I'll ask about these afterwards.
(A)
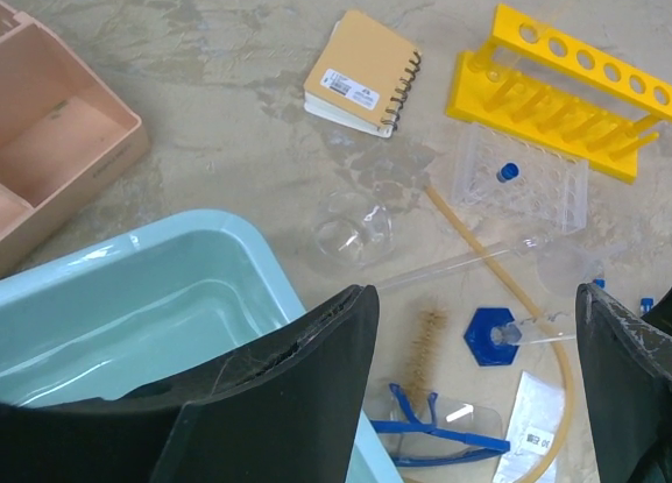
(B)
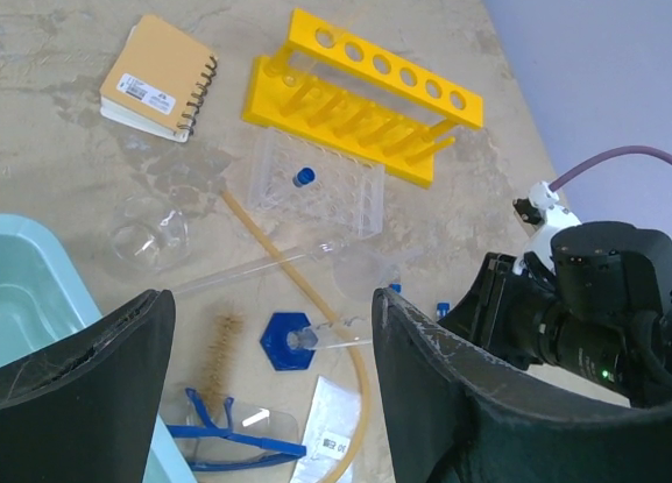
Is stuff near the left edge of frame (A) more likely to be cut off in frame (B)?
Yes.
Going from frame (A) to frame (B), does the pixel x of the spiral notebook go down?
Yes.
